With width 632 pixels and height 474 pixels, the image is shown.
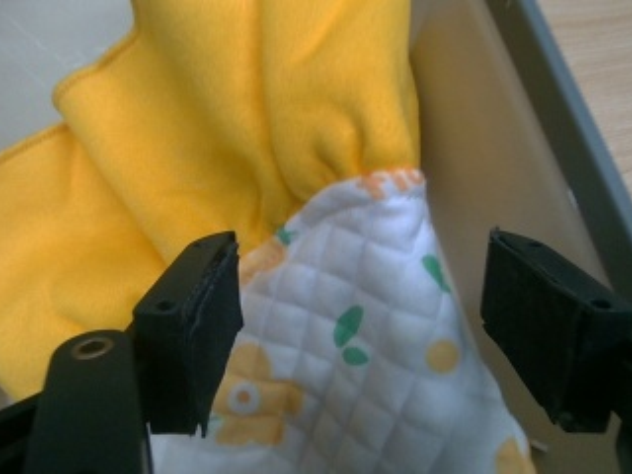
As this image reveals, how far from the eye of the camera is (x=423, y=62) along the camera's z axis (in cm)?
15.4

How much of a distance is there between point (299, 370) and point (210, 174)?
0.059 meters

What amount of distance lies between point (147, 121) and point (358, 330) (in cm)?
8.5

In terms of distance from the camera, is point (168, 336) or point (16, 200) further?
point (16, 200)

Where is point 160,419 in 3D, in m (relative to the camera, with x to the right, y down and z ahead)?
(-0.026, 0.030, 0.070)

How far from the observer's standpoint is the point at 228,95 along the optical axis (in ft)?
0.343

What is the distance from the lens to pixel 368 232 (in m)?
0.096

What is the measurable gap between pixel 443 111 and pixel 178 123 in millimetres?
90

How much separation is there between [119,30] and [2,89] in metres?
0.056

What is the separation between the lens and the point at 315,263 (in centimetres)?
10.7

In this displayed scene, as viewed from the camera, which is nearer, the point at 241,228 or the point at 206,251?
the point at 206,251

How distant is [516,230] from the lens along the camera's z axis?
0.128m

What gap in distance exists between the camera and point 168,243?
0.125 metres

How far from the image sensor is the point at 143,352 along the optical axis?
68mm

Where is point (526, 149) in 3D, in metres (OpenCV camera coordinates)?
(0.058, -0.024, 0.116)

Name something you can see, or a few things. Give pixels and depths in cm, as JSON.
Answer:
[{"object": "quilted white printed fabric", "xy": [364, 346], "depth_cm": 9.8}]

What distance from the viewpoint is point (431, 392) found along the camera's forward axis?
0.090 m

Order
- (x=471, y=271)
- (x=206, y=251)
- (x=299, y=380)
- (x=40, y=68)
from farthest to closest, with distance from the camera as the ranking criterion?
(x=40, y=68) > (x=471, y=271) > (x=299, y=380) > (x=206, y=251)
